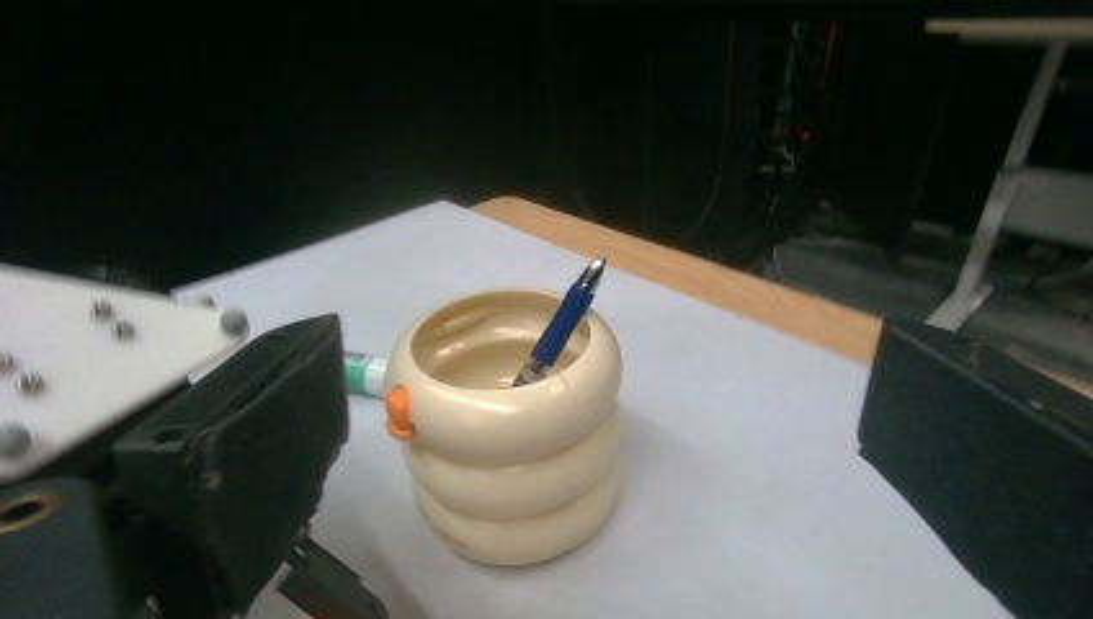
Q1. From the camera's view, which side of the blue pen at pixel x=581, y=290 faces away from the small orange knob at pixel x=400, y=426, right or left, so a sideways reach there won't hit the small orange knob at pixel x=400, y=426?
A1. right

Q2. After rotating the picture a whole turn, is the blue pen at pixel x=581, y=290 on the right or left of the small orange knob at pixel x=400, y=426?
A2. right

